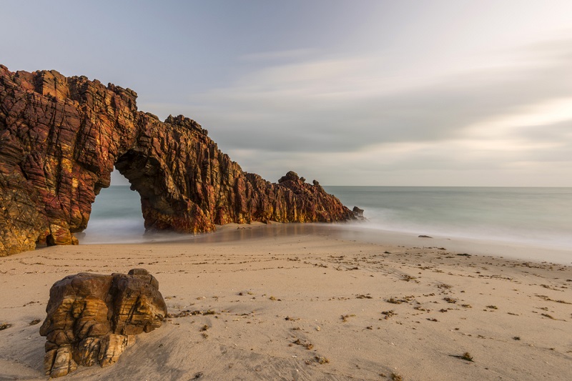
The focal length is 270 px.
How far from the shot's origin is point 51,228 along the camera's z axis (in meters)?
16.1

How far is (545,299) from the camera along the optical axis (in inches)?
340

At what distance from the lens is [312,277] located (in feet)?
34.0

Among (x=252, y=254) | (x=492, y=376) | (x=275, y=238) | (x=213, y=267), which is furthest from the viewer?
(x=275, y=238)

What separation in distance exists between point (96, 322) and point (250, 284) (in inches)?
205

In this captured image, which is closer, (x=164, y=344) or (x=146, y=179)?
(x=164, y=344)

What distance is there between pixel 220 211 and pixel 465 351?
2675cm

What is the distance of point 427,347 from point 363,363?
1516 mm

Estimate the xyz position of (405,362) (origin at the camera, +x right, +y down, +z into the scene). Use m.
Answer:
(2.04, 2.96, 4.59)

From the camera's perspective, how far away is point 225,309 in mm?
6844

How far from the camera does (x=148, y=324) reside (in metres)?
5.21

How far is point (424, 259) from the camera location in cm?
1499

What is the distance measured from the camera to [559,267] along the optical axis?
1409 cm

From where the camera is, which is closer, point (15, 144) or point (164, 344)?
point (164, 344)

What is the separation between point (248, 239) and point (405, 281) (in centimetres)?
1440

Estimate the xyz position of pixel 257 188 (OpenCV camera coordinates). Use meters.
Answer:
(-3.60, -0.27, 33.25)

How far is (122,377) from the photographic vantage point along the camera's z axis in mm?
4090

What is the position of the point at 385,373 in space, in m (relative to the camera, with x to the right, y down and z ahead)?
(1.60, 2.93, 4.29)

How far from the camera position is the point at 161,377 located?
412 centimetres

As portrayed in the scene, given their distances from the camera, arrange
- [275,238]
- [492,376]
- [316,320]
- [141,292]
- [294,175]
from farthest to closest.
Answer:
[294,175] > [275,238] > [316,320] > [141,292] > [492,376]

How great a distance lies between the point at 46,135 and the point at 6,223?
6.03 metres

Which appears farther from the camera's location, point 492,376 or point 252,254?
point 252,254

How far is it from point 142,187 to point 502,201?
91.8 meters
